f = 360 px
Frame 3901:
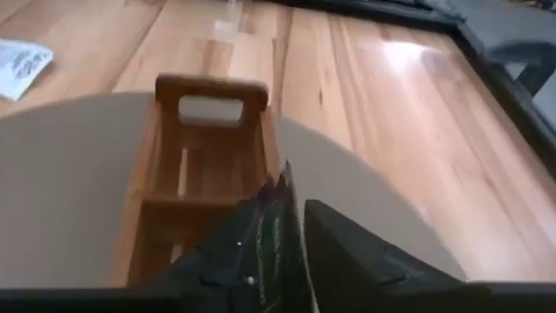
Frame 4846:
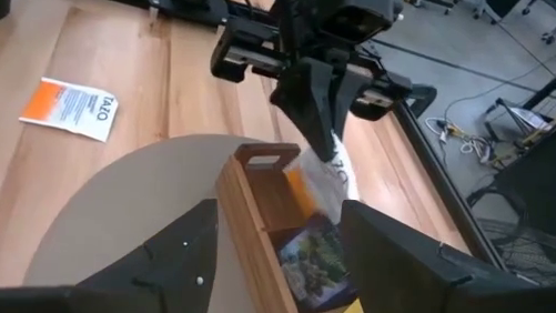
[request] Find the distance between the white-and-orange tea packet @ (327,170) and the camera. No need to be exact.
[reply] 29 centimeters
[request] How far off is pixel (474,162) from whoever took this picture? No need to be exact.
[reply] 240 centimeters
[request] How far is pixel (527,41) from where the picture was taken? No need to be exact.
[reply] 510 centimeters
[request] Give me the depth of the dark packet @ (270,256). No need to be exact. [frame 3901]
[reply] 10 centimeters
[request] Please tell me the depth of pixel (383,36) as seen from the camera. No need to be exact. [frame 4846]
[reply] 323 centimeters
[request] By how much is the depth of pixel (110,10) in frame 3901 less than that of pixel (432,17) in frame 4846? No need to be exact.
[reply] 383 centimeters
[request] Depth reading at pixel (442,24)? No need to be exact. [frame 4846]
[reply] 418 centimeters
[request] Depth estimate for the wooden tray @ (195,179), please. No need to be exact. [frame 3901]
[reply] 23 centimeters
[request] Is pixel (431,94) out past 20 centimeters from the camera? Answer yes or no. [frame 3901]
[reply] yes
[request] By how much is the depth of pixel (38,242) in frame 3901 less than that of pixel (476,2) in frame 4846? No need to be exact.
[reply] 460 centimeters
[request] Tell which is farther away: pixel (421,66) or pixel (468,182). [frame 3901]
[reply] pixel (421,66)
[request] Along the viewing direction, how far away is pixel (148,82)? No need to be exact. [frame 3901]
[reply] 31 centimeters
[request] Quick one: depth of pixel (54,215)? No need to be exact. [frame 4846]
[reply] 28 centimeters
